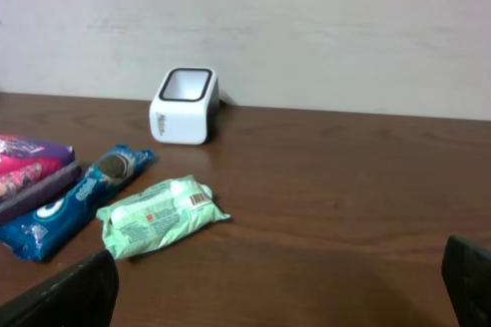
The gap between the jaw tips and the blue packet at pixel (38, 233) is about 30.5 centimeters.
The lateral correction needed for the white scanner is to the left.
Depth-wise, along the approach, the white scanner lies in front of the fingers by 38.6 centimeters.
